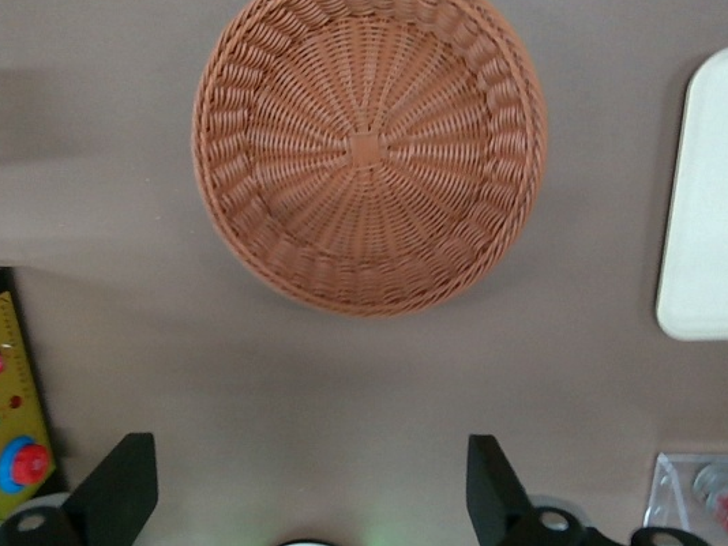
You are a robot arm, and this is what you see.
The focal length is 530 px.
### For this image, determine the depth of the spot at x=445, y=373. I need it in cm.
56.5

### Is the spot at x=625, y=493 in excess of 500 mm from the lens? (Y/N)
Y

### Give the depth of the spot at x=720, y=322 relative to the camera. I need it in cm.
52.4

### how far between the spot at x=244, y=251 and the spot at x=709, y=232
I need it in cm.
43.0

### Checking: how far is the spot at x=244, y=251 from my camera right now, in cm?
47.3

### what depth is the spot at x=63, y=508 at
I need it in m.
0.112

